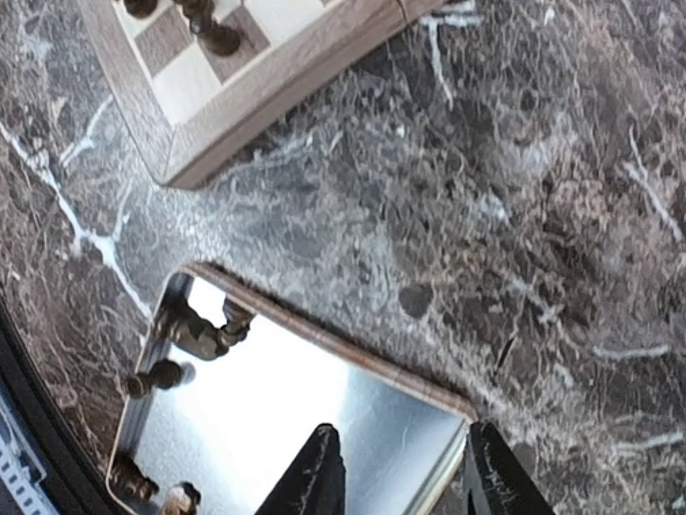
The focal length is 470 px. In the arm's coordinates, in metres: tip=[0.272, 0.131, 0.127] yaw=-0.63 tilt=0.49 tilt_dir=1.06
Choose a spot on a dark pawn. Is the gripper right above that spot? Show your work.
Dark pawn: pixel (222, 40)
Spot straight below the gripper: (421, 329)
Offset right in the picture ≈ -0.087 m
Offset up in the picture ≈ 0.132 m
Picture right, in the arm's axes = (cos(yaw), sin(yaw)) = (cos(-0.63), sin(-0.63)) = (0.808, -0.589)
Picture up, in the arm's axes = (-sin(yaw), cos(yaw)) = (0.589, 0.808)
Move = offset right × picture right + offset up × picture up = -0.087 × (0.808, -0.589) + 0.132 × (0.589, 0.808) = (0.007, 0.158) m
New position = tip + move = (0.272, 0.131) + (0.007, 0.158) = (0.279, 0.289) m
Distance to move = √(0.007² + 0.158²) = 0.158 m
Lined up (within 0.02 m)? 0.158 ≥ 0.02, so no
